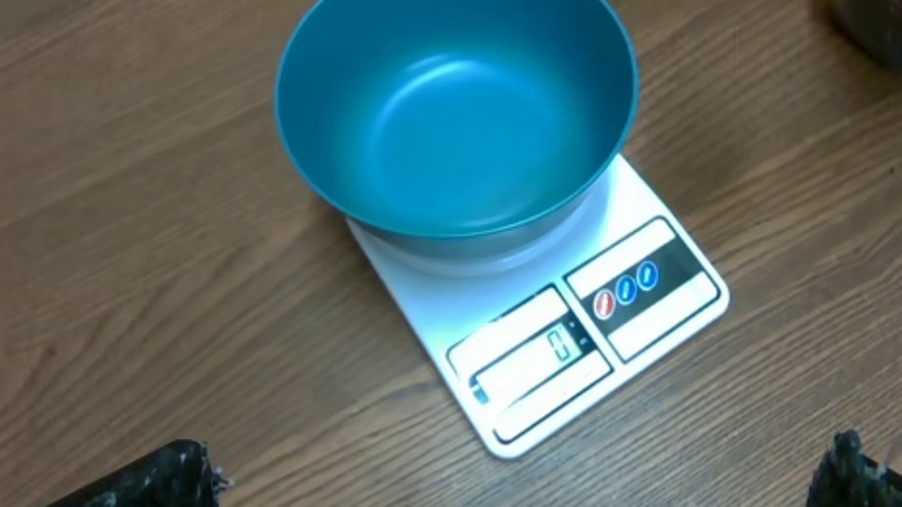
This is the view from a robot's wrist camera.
From the hand's current position, the white scale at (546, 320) is to the right.
Centering the tool tip on the blue bowl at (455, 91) calls for a sideways translation of 3.7 centimetres to the left.
The approach depth from the fingertips to the white scale is about 20.9 centimetres.
For the fingertips to be even with the blue bowl, the arm must advance 29.5 centimetres.
